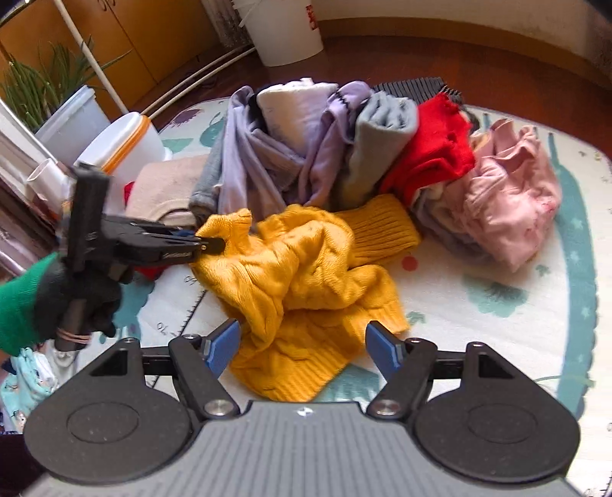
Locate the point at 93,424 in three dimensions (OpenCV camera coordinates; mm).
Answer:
(-45, 35, 42)

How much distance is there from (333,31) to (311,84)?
3.207 feet

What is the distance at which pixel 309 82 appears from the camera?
1.442 ft

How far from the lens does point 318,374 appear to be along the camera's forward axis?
0.35 m

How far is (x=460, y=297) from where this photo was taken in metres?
0.35

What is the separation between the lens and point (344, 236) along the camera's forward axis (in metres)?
0.35

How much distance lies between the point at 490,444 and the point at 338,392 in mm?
325

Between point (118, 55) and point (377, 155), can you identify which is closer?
point (377, 155)

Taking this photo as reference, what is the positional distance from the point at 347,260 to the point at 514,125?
1.859 feet

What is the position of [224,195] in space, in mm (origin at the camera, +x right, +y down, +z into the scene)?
(-113, -94, 405)

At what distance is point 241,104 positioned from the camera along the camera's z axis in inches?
18.61

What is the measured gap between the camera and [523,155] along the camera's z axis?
311 millimetres

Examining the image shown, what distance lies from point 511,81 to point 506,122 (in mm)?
514

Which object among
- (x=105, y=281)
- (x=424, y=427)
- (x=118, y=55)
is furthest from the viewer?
(x=118, y=55)

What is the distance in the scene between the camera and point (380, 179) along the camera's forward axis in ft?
1.25

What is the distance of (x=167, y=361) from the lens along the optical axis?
0.08 m

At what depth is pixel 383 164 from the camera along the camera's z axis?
14.00 inches

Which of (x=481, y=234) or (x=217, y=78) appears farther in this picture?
(x=217, y=78)

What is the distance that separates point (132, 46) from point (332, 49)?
97.5 centimetres

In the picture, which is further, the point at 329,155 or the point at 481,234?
the point at 329,155

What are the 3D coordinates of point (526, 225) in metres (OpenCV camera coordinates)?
(0.303, -0.047, 0.297)

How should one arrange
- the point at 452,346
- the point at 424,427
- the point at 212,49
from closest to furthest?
the point at 424,427
the point at 452,346
the point at 212,49

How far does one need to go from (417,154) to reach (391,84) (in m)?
0.36
